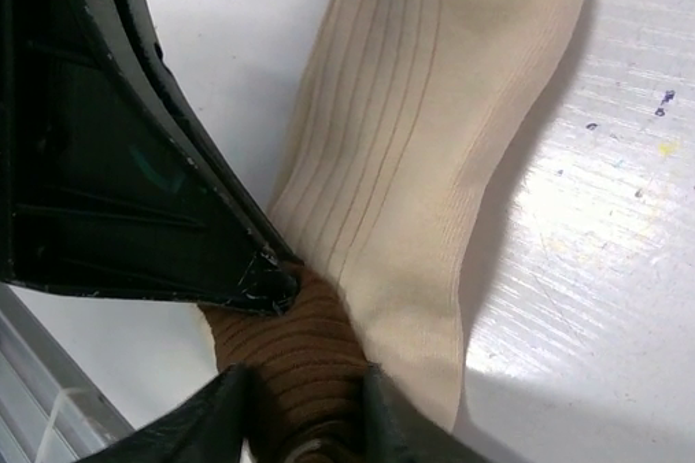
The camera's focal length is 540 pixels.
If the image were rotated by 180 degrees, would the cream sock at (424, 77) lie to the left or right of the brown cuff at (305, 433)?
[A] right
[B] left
[B] left
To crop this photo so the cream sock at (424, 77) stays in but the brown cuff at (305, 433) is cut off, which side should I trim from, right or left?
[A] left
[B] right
[A] left
